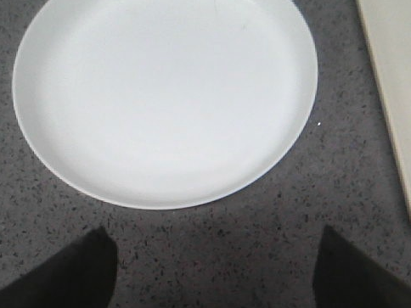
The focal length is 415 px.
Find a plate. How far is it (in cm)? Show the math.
Position in the image: (165, 86)
Edge pixels: (13, 96), (314, 96)
Size in pixels = 314 - 13 = 301 px
Physical size ≈ 17.8 cm
Depth = focal length × physical size / size in pixels = 415 × 17.8 / 301 = 24.5 cm
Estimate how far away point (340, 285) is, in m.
0.103
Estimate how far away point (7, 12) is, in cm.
30.0
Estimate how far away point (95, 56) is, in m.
0.279
